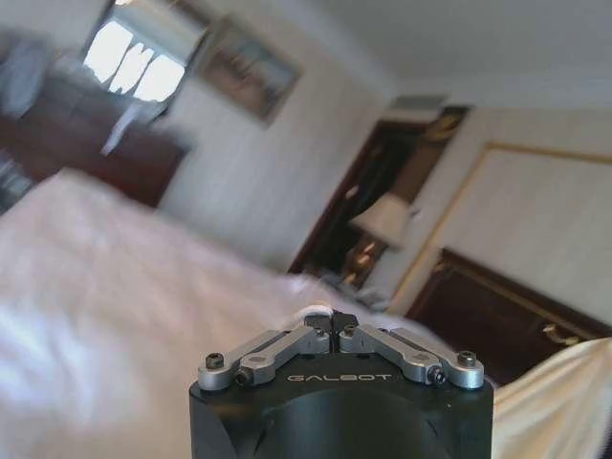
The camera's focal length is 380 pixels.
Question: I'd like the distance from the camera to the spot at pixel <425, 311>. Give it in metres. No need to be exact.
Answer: 2.4 m

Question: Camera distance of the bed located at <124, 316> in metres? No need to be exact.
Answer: 0.7 m

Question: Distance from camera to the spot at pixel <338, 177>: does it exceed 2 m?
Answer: yes

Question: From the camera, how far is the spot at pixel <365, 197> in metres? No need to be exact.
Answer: 4.0 m

